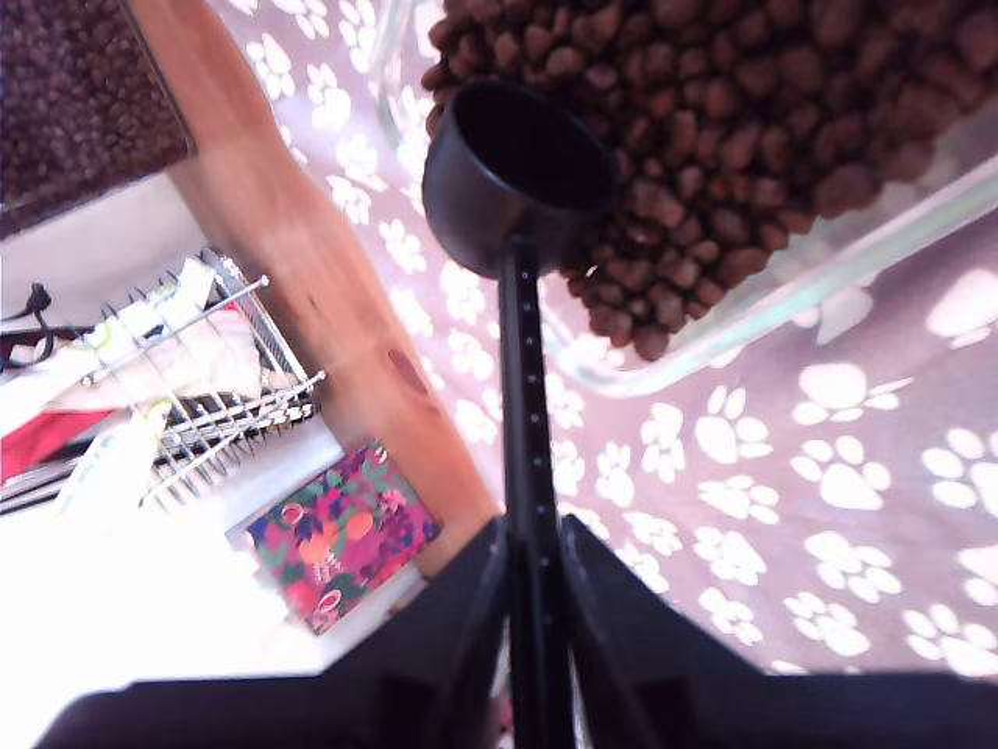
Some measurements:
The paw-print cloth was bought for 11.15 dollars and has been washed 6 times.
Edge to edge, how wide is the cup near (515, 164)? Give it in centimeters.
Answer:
4.1 cm
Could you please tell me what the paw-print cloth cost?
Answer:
11.15 dollars
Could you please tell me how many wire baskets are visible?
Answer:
One wire basket.
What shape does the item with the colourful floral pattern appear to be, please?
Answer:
The floral item looks rectangular.
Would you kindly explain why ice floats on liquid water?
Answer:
Ice floats because it is less dense than liquid water.
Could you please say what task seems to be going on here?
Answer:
Brown pellets seem to be getting scooped from a clear container.
